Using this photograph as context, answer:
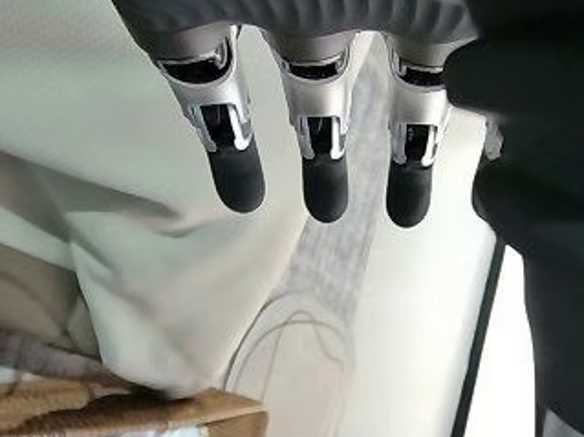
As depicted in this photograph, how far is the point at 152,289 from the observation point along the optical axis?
45.5 centimetres

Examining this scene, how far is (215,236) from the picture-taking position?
42.4 cm

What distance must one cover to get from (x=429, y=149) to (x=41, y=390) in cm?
55.9

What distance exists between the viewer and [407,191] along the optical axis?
6.58 inches

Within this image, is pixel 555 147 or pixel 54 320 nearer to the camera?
pixel 555 147

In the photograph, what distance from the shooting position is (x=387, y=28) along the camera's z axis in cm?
8.6

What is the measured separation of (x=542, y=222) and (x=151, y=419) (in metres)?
0.554

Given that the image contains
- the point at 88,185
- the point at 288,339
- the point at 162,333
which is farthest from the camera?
the point at 288,339

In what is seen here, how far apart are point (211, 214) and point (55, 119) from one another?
0.110 meters

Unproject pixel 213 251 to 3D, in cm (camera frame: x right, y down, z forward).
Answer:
(-5.8, 2.5, 43.7)

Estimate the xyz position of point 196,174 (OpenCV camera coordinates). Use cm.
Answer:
(-5.8, -2.5, 37.6)

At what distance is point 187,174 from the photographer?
37.3 centimetres

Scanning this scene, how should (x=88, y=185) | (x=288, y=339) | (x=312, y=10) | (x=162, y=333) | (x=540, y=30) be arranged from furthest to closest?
(x=288, y=339) → (x=162, y=333) → (x=88, y=185) → (x=312, y=10) → (x=540, y=30)

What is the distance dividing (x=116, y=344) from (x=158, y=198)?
19.5 centimetres

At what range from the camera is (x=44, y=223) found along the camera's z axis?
41.7cm

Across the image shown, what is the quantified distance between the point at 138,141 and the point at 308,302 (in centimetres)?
83.4

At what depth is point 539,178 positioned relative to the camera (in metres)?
0.060

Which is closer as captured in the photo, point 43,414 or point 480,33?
point 480,33

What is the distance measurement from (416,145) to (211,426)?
0.659 m

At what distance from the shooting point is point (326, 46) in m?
0.119

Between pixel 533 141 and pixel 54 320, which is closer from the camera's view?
pixel 533 141

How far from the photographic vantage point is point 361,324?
52.65 inches

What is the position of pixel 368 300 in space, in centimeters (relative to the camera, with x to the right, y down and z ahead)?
(18.3, 19.5, 135.5)
